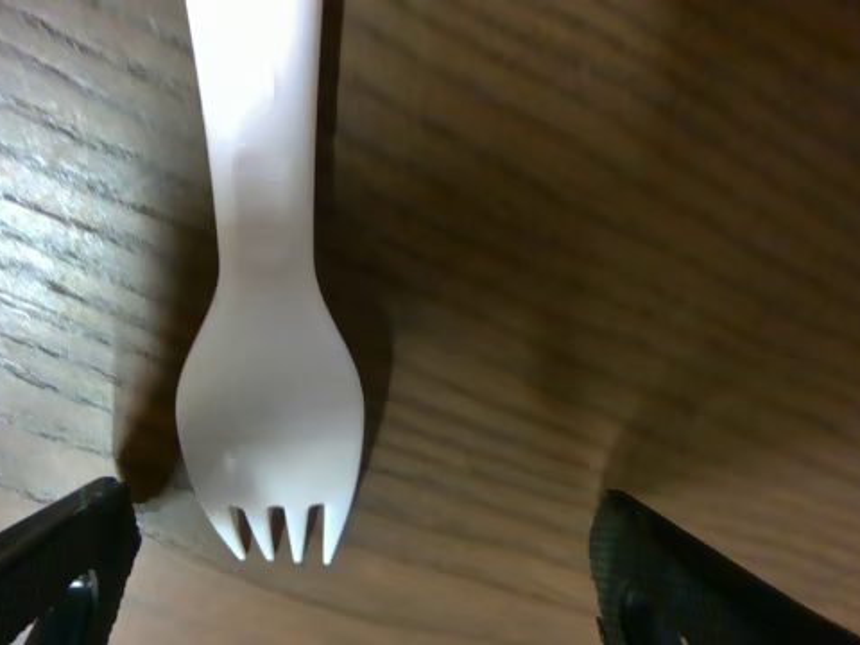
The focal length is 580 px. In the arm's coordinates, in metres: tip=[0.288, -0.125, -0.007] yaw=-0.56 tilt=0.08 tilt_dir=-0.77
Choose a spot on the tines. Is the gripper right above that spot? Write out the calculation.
Tines: at (275, 522)
Spot straight below the gripper: (352, 522)
Offset right in the picture ≈ -0.013 m
Offset up in the picture ≈ -0.001 m
Picture right, in the arm's axes = (cos(yaw), sin(yaw)) = (cos(-0.56), sin(-0.56)) = (0.847, -0.531)
Picture up, in the arm's axes = (-sin(yaw), cos(yaw)) = (0.531, 0.847)
Move = offset right × picture right + offset up × picture up = -0.013 × (0.847, -0.531) + (-0.001) × (0.531, 0.847) = (-0.012, 0.006) m
Target = tip + move = (0.288, -0.125) + (-0.012, 0.006) = (0.276, -0.119) m
Length of the move = √((-0.012)² + 0.006²) = 0.013 m
Lined up (within 0.02 m)? 0.013 < 0.02, so yes
